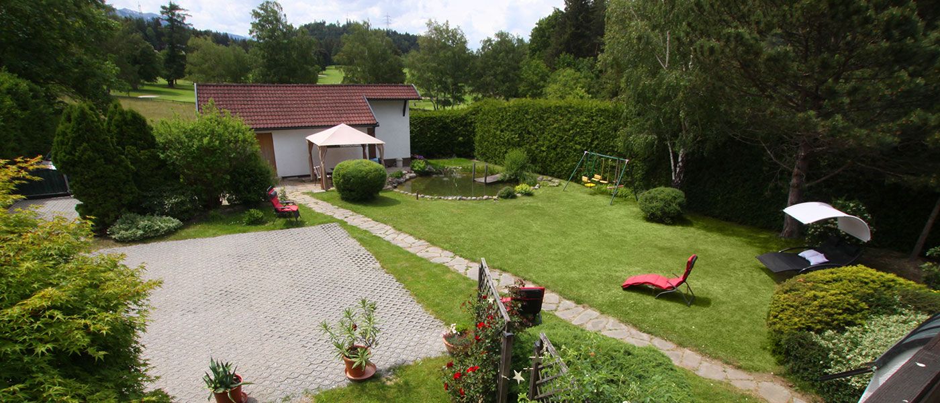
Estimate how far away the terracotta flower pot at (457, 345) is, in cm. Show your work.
Edges: (442, 341), (470, 341)
Real span ≈ 34.2 cm
Span in the image = 470 - 442 = 28 px
Focal length ≈ 400 px
Distance = focal length × real span / span in the image = 400 × 34.2 / 28 = 488.6 cm
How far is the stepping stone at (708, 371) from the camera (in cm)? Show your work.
Edges: (694, 371), (725, 378)
Real span ≈ 41.5 cm
Span in the image = √((725 - 694)² + (378 - 371)²) = 32 px
Distance = focal length × real span / span in the image = 400 × 41.5 / 32 = 518.8 cm
